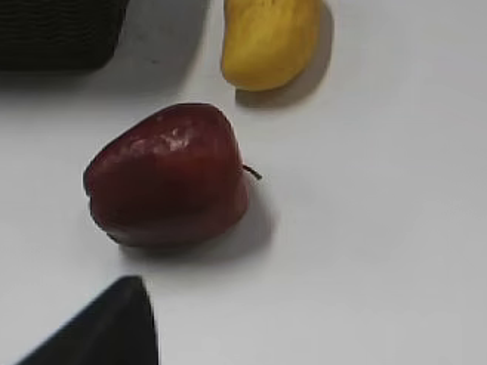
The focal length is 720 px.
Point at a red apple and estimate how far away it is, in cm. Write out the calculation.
Pixel: (163, 186)
Edge pixels: (90, 199), (240, 159)
Apparent size = √((240 − 90)² + (199 − 159)²) = 155 px
True size ≈ 7.6 cm
Depth = focal length × true size / apparent size = 720 × 7.6 / 155 = 35.3 cm
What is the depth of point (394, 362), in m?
0.35
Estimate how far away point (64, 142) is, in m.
0.43
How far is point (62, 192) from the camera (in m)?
0.41
